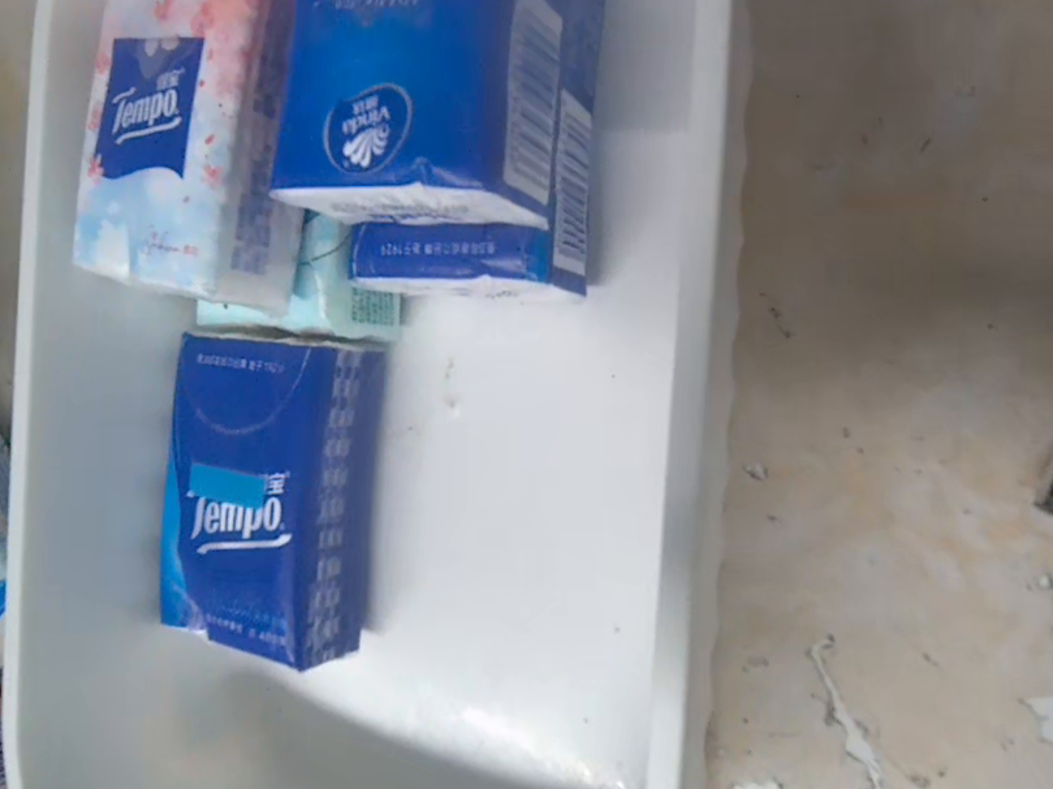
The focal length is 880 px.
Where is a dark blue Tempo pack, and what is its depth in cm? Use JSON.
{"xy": [270, 500], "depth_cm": 21.1}
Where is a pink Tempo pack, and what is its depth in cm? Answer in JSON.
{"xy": [173, 107], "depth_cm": 18.2}
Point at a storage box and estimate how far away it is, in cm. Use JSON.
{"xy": [512, 578], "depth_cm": 21.6}
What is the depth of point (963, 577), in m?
0.17
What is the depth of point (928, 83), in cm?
17.6
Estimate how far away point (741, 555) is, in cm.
19.3
